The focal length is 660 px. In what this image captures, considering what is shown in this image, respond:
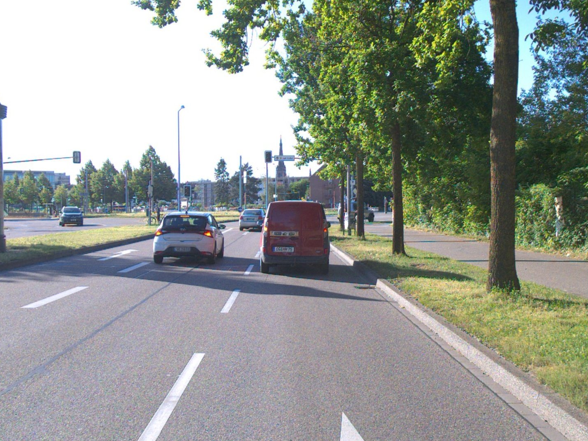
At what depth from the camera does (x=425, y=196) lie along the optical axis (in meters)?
39.7

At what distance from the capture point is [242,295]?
40.9ft

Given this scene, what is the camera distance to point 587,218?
18892 mm

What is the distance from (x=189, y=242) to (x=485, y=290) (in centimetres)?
944

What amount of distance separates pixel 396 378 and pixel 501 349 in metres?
1.34

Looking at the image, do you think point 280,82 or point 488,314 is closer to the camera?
point 488,314

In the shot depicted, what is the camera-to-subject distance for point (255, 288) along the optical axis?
13575 mm

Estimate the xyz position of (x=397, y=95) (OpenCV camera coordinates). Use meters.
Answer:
(3.43, -3.95, 21.74)

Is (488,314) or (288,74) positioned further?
(288,74)

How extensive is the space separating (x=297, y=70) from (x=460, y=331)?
23954 mm

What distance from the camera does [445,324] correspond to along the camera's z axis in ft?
28.1

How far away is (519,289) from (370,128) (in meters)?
9.64

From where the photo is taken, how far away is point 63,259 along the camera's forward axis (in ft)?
67.2

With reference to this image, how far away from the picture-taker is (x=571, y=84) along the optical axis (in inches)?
619

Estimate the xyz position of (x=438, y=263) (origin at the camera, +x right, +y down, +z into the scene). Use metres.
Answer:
(4.02, 1.14, 18.29)

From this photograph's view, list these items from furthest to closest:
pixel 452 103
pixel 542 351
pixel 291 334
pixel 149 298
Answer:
1. pixel 452 103
2. pixel 149 298
3. pixel 291 334
4. pixel 542 351

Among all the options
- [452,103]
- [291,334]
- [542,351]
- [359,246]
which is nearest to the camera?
[542,351]

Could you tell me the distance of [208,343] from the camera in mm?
7901

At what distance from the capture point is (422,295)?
1109 cm

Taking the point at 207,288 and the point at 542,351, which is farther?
the point at 207,288

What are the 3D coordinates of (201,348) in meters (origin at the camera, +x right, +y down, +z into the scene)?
(-1.06, 1.39, 7.54)

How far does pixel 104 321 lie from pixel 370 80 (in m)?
10.8

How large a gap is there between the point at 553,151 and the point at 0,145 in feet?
64.0
